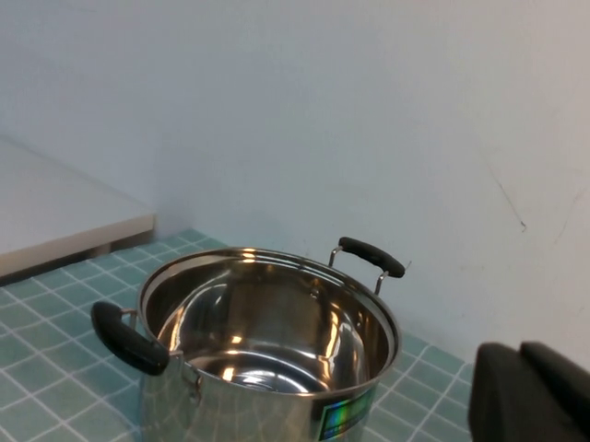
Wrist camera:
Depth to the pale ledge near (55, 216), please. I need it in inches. 32.2
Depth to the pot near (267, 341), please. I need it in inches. 23.7
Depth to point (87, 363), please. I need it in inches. 21.7
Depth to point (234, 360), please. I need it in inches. 23.2
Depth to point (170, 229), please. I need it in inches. 37.4
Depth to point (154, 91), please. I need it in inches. 34.4
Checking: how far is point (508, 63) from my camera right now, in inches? 23.8
